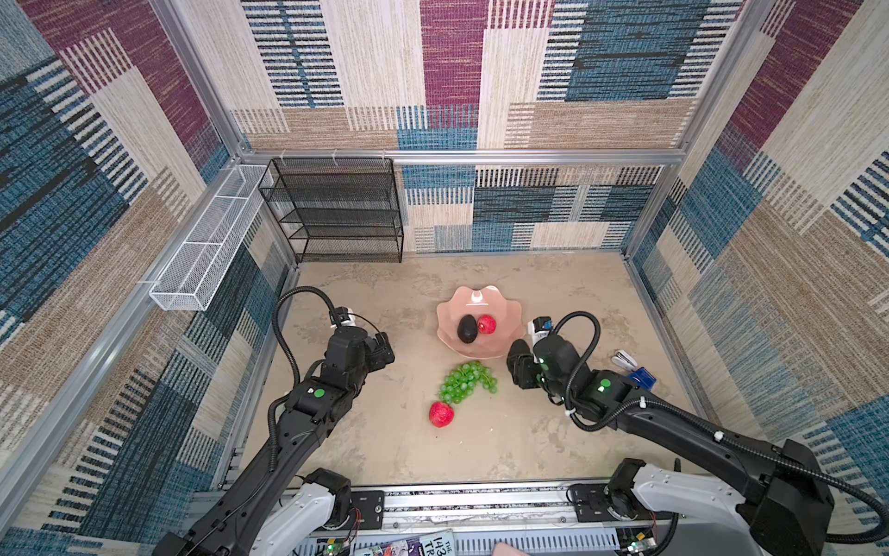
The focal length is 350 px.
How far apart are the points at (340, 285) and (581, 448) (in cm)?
84.8
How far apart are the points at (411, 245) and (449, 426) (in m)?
0.635
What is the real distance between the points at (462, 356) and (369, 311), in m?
0.362
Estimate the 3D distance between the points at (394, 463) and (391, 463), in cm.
0.7
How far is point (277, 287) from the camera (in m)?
1.175
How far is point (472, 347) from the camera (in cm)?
97.4
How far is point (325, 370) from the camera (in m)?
0.587
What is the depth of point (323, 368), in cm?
58.8
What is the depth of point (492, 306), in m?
1.049
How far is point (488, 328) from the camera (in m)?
0.995
